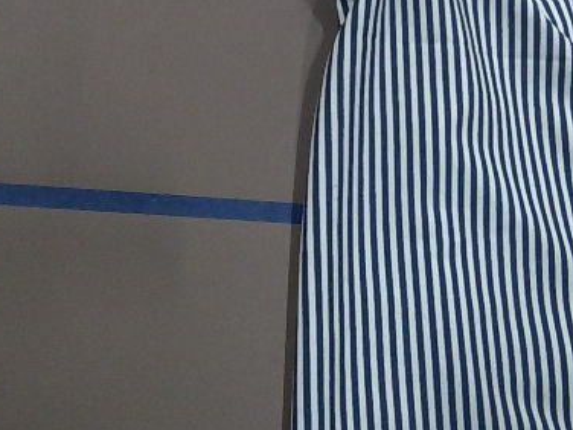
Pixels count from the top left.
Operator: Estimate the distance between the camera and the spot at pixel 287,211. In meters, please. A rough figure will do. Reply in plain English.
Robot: Looking through the camera, the spot at pixel 287,211 is about 0.34 m away.
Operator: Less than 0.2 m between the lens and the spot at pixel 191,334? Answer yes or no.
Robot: no
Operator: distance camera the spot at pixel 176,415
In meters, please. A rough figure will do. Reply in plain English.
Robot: From the viewpoint of this photo, the spot at pixel 176,415 is 0.31 m away.
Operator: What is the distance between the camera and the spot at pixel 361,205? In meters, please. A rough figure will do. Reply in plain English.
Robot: Relative to the camera, the spot at pixel 361,205 sits at a depth of 0.34 m.
